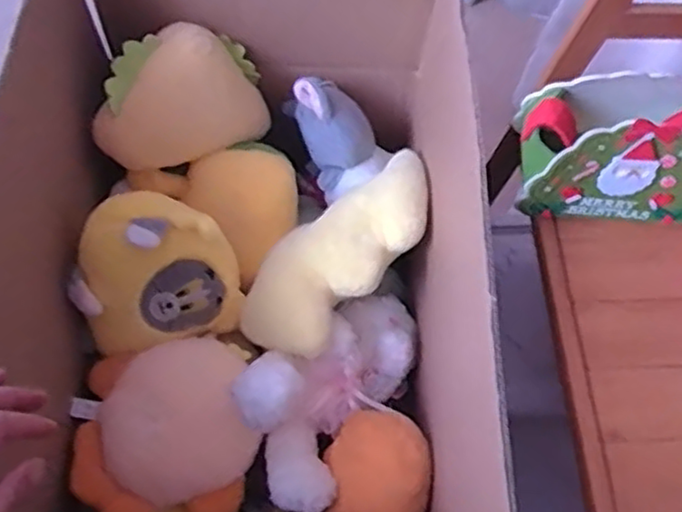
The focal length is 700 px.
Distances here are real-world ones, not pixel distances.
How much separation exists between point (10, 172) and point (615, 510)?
0.568m

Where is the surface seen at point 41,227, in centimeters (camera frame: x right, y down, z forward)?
(-28.9, -2.8, 67.1)

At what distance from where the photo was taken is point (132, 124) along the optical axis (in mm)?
767

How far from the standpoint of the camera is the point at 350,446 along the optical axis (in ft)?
2.428

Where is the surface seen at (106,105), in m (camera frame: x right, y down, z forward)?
(-0.252, -0.162, 0.749)

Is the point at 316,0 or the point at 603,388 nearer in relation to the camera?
the point at 603,388

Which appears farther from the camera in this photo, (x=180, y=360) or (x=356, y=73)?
(x=356, y=73)

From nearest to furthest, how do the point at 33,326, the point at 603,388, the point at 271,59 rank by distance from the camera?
the point at 603,388
the point at 33,326
the point at 271,59

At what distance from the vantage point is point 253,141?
33.25 inches

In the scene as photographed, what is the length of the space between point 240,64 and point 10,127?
1.046ft

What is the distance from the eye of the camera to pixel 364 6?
78.4cm

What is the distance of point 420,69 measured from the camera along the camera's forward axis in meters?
0.851

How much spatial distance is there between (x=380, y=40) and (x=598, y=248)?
37.0 centimetres

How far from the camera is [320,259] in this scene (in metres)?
0.760

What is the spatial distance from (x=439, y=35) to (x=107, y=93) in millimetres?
379

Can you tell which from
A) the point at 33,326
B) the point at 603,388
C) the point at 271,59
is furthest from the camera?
the point at 271,59

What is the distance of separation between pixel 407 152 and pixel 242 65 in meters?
0.224

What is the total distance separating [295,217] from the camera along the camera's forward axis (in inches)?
35.57

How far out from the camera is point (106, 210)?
2.335 feet

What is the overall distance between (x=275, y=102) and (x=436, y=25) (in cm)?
22.8

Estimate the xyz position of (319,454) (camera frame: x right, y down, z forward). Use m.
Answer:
(-0.024, 0.220, 0.774)

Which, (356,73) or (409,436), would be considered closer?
(409,436)

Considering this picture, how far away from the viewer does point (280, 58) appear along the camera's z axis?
0.846 m
